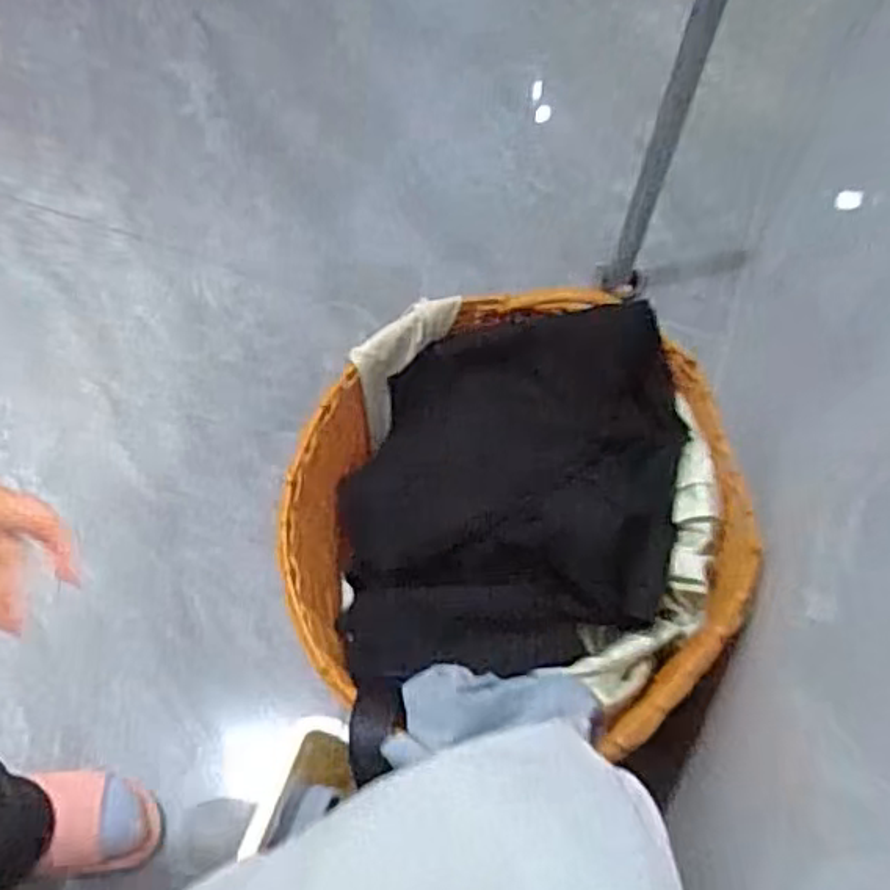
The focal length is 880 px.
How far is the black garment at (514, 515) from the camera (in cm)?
77.7
